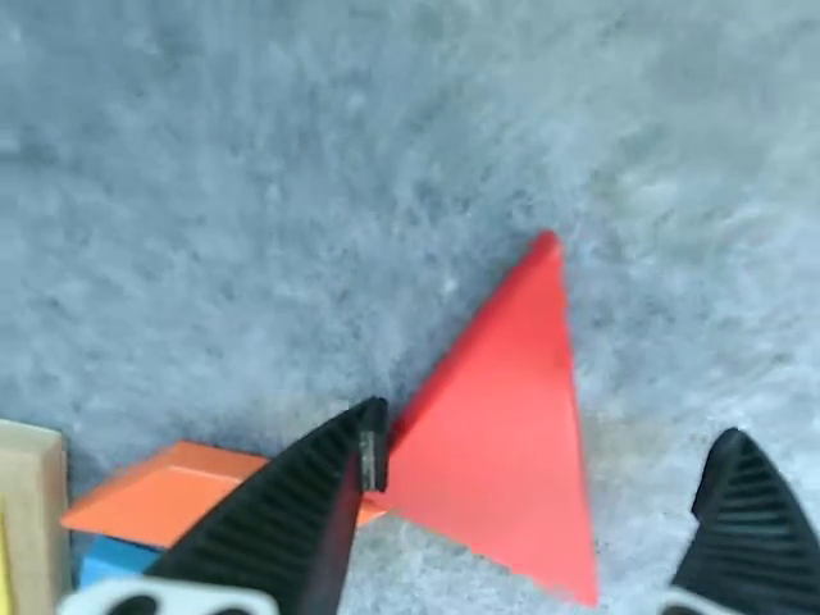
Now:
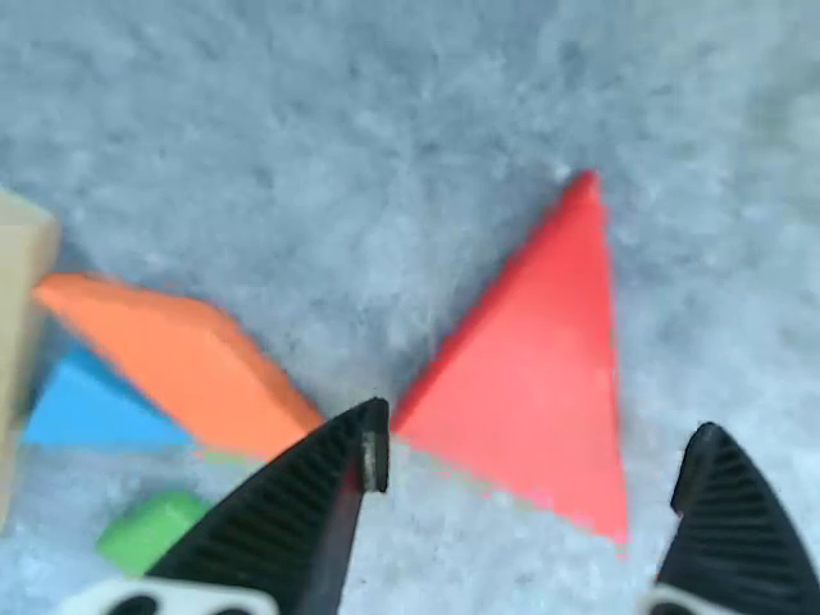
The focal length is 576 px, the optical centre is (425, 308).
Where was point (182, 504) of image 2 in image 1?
out of view
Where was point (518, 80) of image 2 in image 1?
[392, 227]
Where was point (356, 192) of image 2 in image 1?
[295, 347]
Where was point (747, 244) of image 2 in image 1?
[641, 299]
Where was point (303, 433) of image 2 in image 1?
hidden
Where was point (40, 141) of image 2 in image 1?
[34, 376]
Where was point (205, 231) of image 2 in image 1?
[183, 411]
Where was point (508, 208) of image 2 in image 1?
[424, 325]
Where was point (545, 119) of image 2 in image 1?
[426, 250]
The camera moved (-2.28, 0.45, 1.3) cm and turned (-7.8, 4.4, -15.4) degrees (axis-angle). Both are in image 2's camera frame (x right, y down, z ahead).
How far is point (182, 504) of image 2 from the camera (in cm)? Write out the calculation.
Match in image 1: out of view, so can't triangulate
Estimated depth ≈ 15.3 cm
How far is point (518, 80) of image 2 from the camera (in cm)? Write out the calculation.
Match in image 1: (392, 227)
Lens distortion: small
Corrected for the turn = (392, 227) rotated by (7.8, -4.4, 15.4) degrees = (380, 133)
Shift in x = 380 − 518 = -138 px
Pixels from centre = 380 − 425 = -45 px
Depth = (focal length × move right − pixels from centre × move ahead) / shift = (576 × (-2.28) − (-45) × 1.3) / (-138) = (-1313.28 − (-58.5)) / (-138) = -1254.78 / (-138) = 9.1 cm
